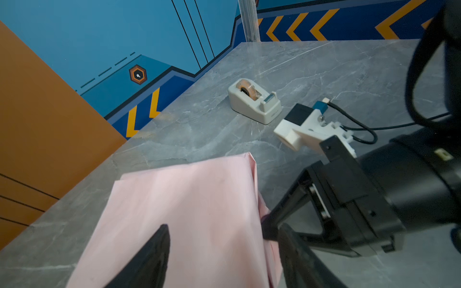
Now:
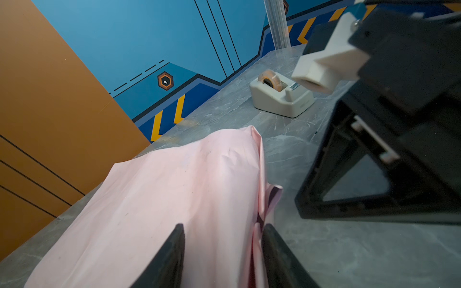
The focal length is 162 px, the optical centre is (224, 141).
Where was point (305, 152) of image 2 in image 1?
[276, 157]
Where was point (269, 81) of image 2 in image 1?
[245, 90]
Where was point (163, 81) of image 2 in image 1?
[136, 74]
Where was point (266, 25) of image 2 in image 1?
[238, 15]
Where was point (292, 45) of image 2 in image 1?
[261, 39]
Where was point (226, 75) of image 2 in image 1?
[200, 66]
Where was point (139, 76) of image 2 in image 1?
[109, 70]
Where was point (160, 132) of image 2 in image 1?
[135, 128]
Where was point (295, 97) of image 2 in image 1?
[268, 108]
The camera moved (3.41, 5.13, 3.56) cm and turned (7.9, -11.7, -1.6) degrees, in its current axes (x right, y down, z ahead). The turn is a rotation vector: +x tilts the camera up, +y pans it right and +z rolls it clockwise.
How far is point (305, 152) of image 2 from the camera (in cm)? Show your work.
Match in image 1: (276, 157)
Lens distortion: small
Corrected for the turn = (276, 157) rotated by (-7.9, 11.7, 1.6) degrees = (317, 185)
Shift in y = 185 - 152 = 33 px
Pixels from centre = 185 - 141 = 44 px
Depth = (focal length * move down - pixels from centre * move ahead) / shift = (162 * 5.13 - 44 * 3.56) / 33 = (831.06 - 156.64) / 33 = 674.42 / 33 = 20.4 cm
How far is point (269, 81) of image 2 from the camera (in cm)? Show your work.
Match in image 1: (245, 90)
Lens distortion: small
Corrected for the turn = (245, 90) rotated by (-7.9, 11.7, 1.6) degrees = (280, 113)
Shift in y = 113 - 81 = 32 px
Pixels from centre = 113 - 141 = -28 px
Depth = (focal length * move down - pixels from centre * move ahead) / shift = (162 * 5.13 - (-28) * 3.56) / 32 = (831.06 - (-99.68)) / 32 = 930.74 / 32 = 29.1 cm
